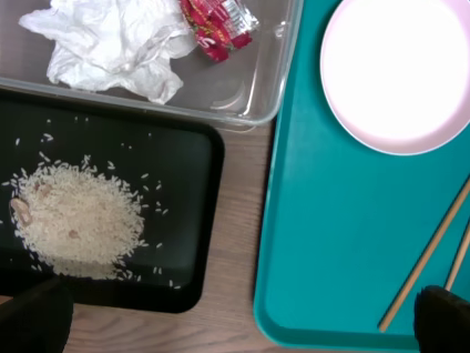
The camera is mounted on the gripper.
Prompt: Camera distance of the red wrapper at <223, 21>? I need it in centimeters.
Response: It's about 34.0 centimeters away.

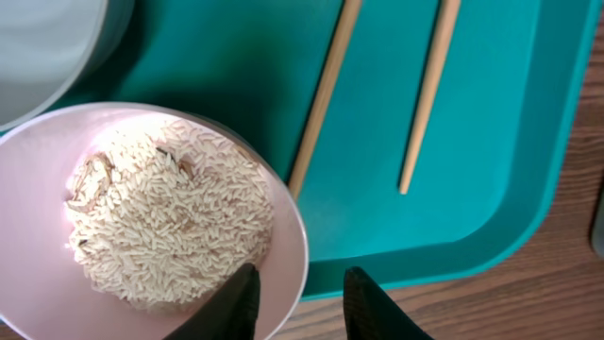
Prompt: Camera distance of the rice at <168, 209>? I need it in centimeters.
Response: It's about 14.3 centimeters away.

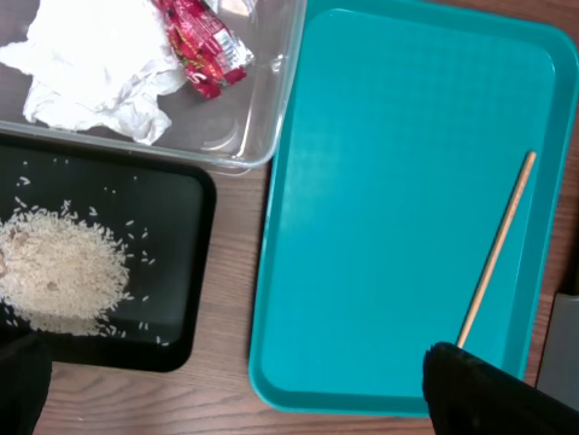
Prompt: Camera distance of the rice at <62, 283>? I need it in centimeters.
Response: It's about 36.9 centimeters away.

